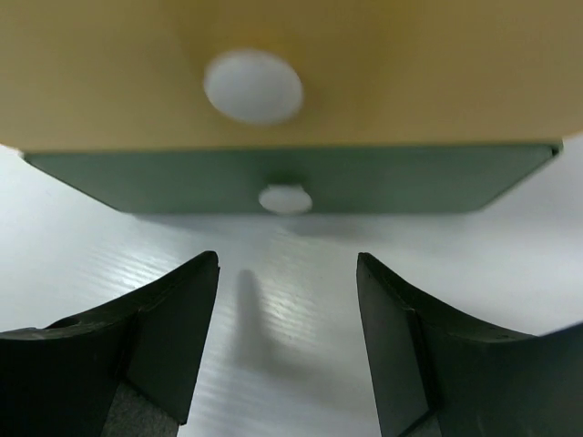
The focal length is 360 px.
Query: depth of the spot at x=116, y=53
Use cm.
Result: 7.6
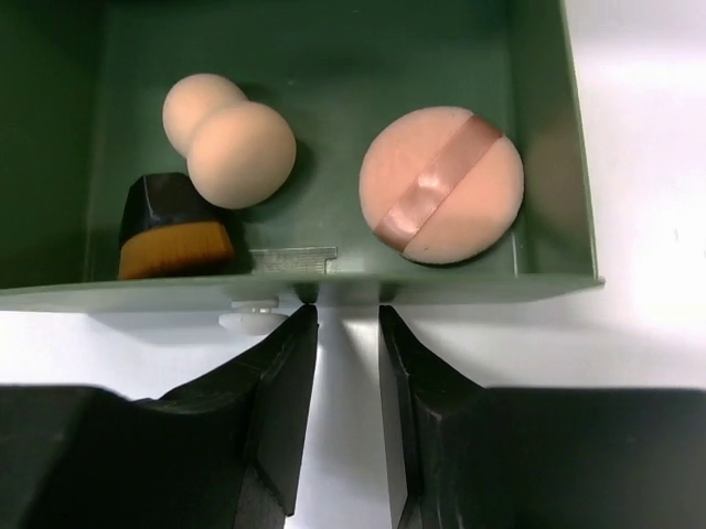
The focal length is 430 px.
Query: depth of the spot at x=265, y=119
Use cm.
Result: 14.6
